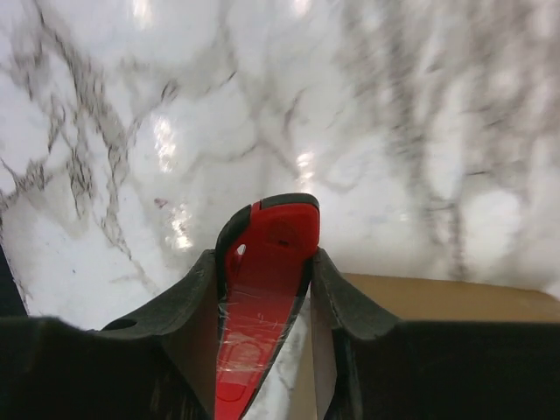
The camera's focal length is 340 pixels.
Identify whichever of the spot at pixel (79, 138) and the spot at pixel (546, 288) lies farther from the camera. Tell me briefly.
Answer: Looks like the spot at pixel (546, 288).
In this picture, how far from the camera is the spot at pixel (203, 304)? Roughly is fine. Tell me briefly.
Answer: Estimated at 10 centimetres.
What depth does the camera see the spot at pixel (139, 269) at? Roughly is fine. Tell me briefly.
Answer: Roughly 24 centimetres from the viewpoint.
Please tell me the depth of the spot at pixel (368, 24) as seen from the camera. Roughly is fine. Tell me briefly.
Answer: 19 centimetres.
What's the range from the camera to the spot at pixel (428, 209)? Roughly is fine. Tell me briefly.
Answer: I'd say 23 centimetres.
how far away is the spot at pixel (22, 217) from the camera in this shot
Roughly is fine. Tell me briefly.
Answer: 22 centimetres, roughly.
